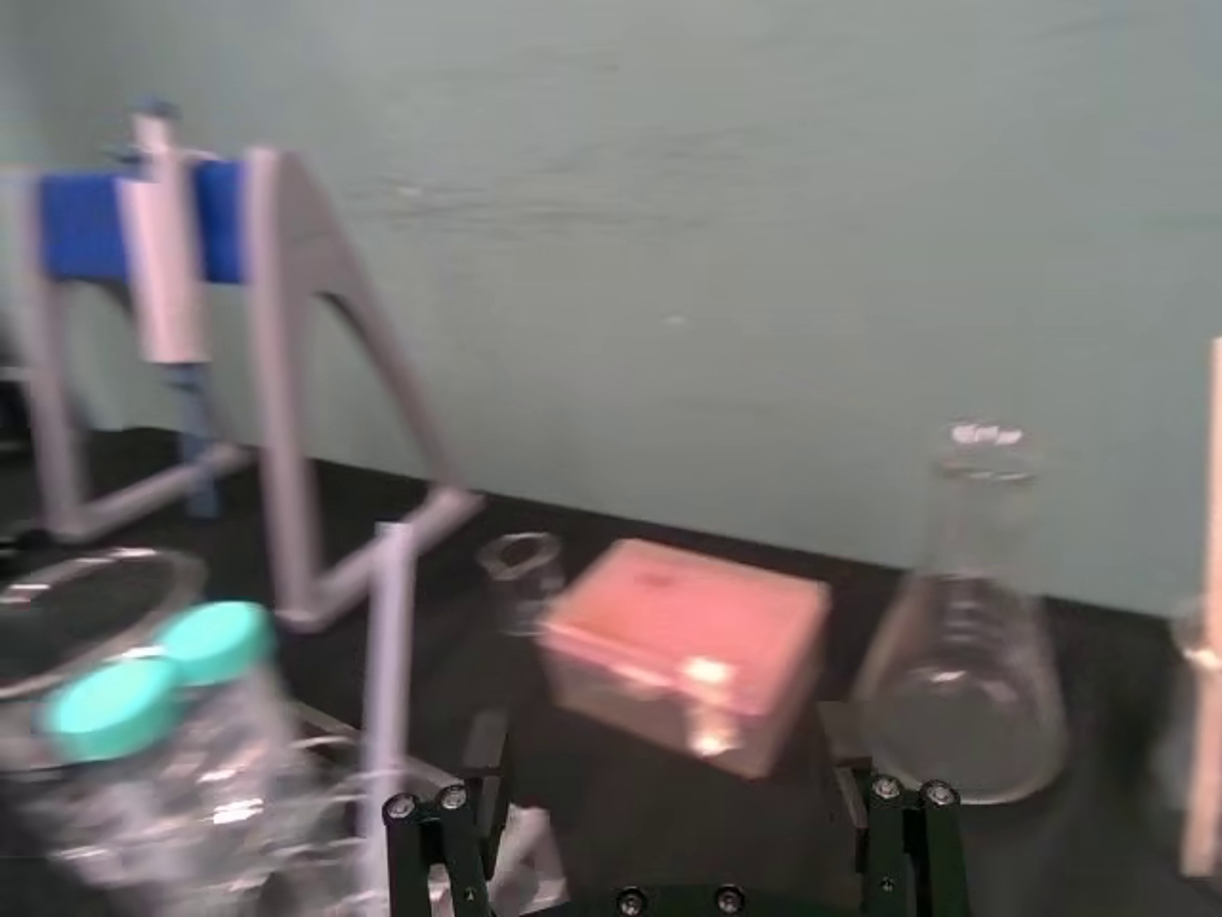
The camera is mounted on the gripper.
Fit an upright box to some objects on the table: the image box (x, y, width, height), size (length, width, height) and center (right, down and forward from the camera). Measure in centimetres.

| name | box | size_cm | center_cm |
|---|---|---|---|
| pink pipette tip box | [538, 541, 291, 237] | [11.7, 8.3, 5.4] | [3.9, 9.7, 37.4] |

